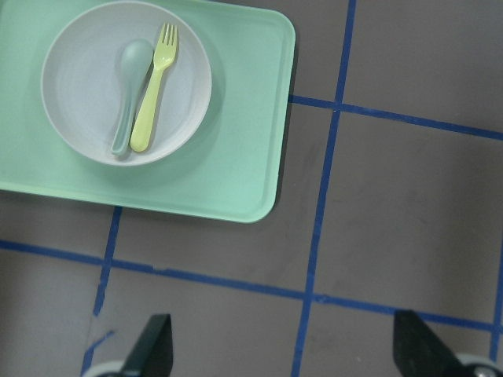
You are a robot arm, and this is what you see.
Input: Left of the end effector or right of it, where's the plate near (x=81, y=84)?
Output: Left.
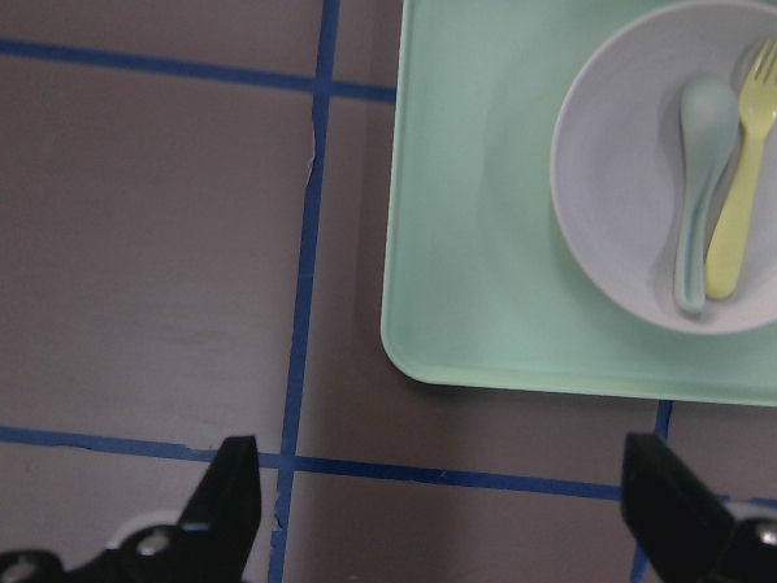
Input: Left of the end effector or right of it, where's the plate near (x=616, y=172)?
Output: Right.
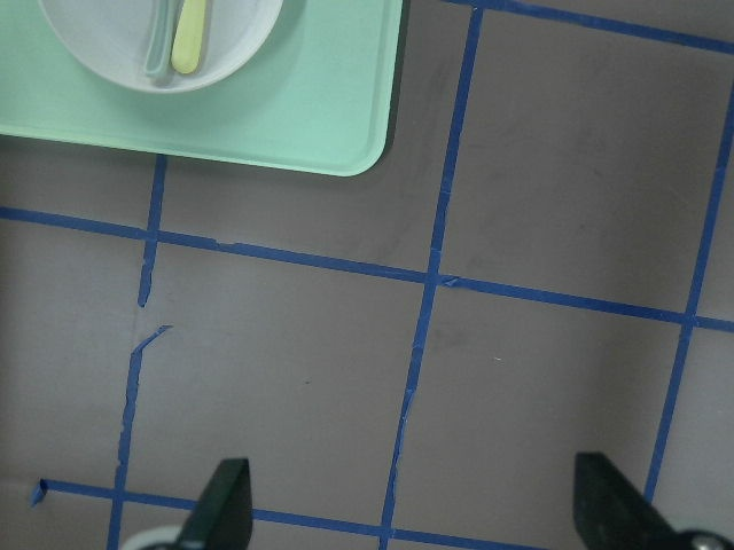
Input: Left of the end effector or right of it, where's the plate near (x=106, y=33)?
Output: Left.
